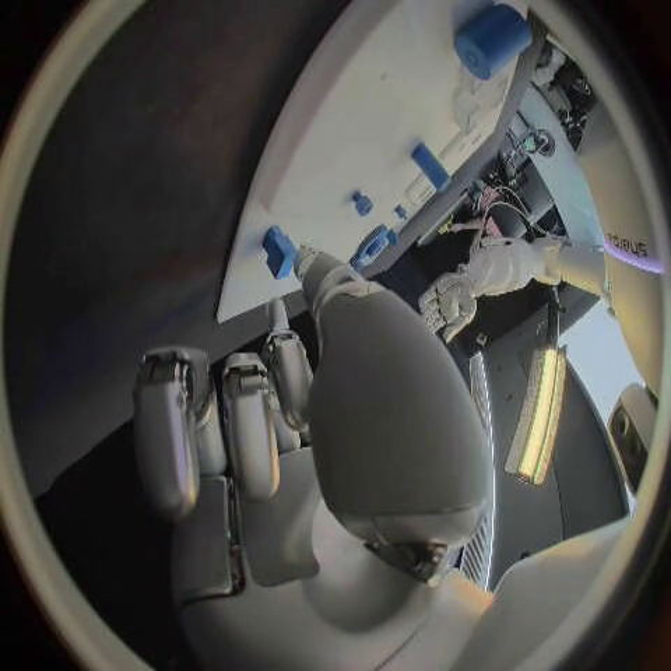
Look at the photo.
(1) The spot at pixel (302, 127) and the spot at pixel (243, 276): which one is nearer to the camera?
Solution: The spot at pixel (302, 127).
(2) The spot at pixel (235, 218) vs the spot at pixel (231, 298): is the first one farther from the camera? Return a boolean.
Solution: False
(3) Which lies at the greater depth: the spot at pixel (305, 213) or the spot at pixel (215, 312)?
Solution: The spot at pixel (215, 312).
(4) Could you check if the spot at pixel (197, 318) is closer to the camera than 10 cm? Return a boolean.
Solution: False
(5) Estimate the real-world distance between the spot at pixel (305, 213) and the spot at pixel (243, 276).
Solution: 7 cm.
(6) Straight-line distance, the spot at pixel (302, 127) to the spot at pixel (197, 318)?
Solution: 15 cm.
(7) How far apart are the spot at pixel (215, 312) and the spot at pixel (231, 298) in real space, point to point?
Solution: 2 cm.
